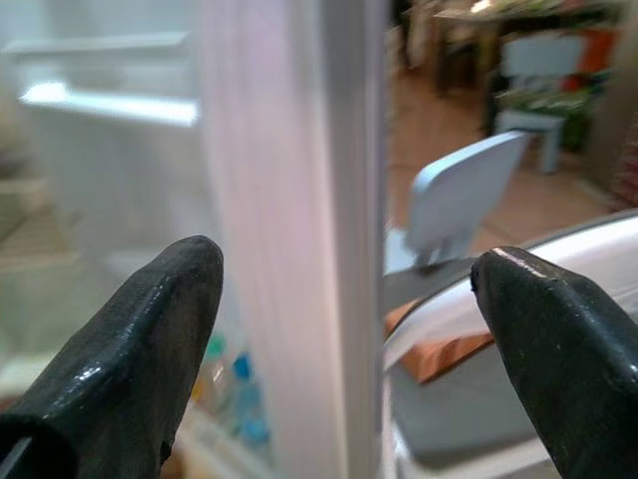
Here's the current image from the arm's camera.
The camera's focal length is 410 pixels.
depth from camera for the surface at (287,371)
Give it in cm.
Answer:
Depth: 35.3 cm.
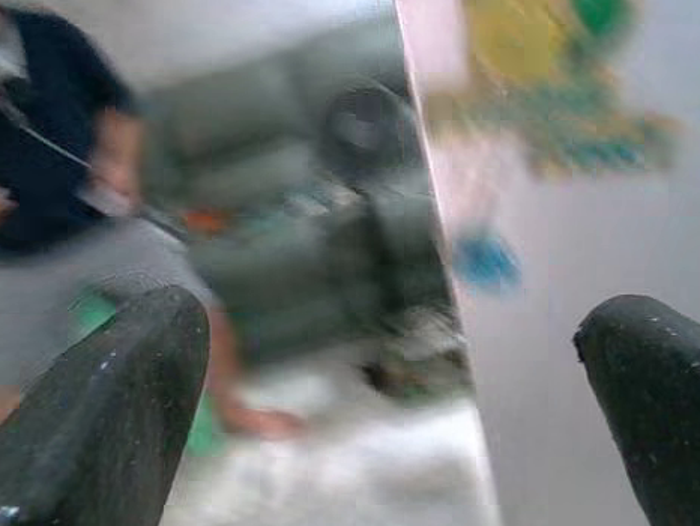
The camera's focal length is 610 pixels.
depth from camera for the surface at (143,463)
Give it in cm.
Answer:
Depth: 7.6 cm.
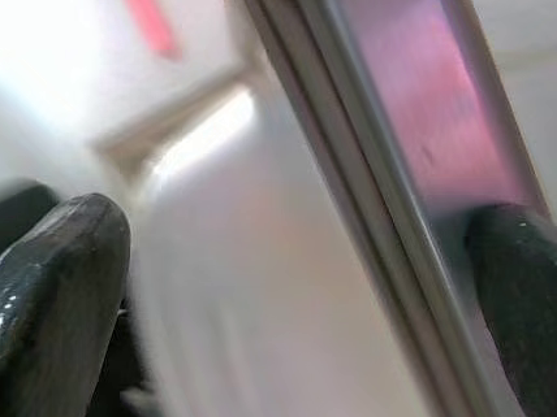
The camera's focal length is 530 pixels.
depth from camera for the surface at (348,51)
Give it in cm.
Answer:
Depth: 9.6 cm.
